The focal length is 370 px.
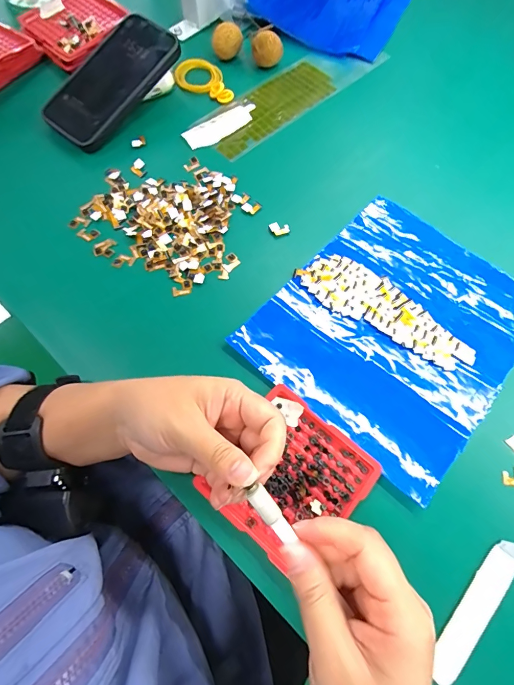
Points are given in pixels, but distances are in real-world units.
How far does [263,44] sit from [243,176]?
181 mm

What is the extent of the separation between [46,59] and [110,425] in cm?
47.7

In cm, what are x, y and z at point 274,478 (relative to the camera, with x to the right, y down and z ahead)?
(1.2, 9.9, 27.0)

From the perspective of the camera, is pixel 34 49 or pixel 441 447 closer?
pixel 441 447

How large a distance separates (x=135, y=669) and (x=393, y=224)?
402mm

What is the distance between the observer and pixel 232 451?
0.206m

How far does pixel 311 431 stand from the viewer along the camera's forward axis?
0.947ft

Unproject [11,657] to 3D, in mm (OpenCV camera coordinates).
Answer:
(-113, 145, 170)

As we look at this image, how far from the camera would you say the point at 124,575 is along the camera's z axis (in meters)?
0.262

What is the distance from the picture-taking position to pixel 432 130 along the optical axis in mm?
452

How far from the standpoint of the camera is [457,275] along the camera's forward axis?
13.74 inches

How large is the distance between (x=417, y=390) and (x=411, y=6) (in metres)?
0.562

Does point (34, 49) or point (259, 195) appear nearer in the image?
point (259, 195)

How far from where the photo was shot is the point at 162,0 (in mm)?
544

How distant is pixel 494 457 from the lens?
285 millimetres

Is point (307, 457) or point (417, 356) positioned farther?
point (417, 356)

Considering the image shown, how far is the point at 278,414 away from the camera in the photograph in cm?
22.3

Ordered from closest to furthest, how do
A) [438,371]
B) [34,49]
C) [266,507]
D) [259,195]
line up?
[266,507] < [438,371] < [259,195] < [34,49]

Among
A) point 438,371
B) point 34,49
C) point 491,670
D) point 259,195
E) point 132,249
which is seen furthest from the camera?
point 34,49

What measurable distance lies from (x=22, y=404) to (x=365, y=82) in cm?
51.8

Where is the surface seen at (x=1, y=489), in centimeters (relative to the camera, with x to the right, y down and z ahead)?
(-18.3, 10.6, 26.7)

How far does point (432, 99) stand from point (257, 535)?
20.84 inches

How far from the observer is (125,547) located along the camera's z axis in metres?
0.277
